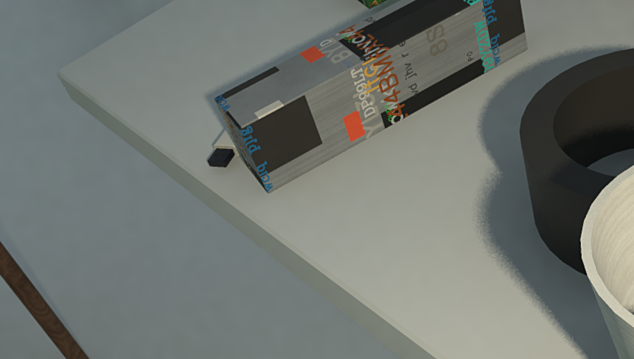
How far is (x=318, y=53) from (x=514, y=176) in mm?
130

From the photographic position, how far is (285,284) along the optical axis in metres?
1.38

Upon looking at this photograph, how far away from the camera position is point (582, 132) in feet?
1.25

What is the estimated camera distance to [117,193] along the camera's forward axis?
1729 millimetres

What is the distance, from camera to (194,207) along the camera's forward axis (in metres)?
1.61

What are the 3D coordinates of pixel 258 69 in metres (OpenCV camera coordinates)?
(-0.040, -0.075, 0.559)

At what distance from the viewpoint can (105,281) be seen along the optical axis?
1520mm

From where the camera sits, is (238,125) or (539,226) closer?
(539,226)

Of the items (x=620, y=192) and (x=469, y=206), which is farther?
(x=469, y=206)

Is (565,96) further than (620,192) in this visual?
Yes

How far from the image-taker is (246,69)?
564 mm

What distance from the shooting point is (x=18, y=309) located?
1534mm

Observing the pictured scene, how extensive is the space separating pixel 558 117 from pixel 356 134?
0.13 meters

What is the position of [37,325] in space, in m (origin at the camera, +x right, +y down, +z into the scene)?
(-0.508, 0.266, 1.482)

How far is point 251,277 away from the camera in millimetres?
1412

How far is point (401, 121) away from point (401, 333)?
0.15m

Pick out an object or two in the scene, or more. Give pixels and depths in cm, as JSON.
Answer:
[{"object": "box", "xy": [365, 81], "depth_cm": 44.3}]

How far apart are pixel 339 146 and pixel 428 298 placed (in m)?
0.12
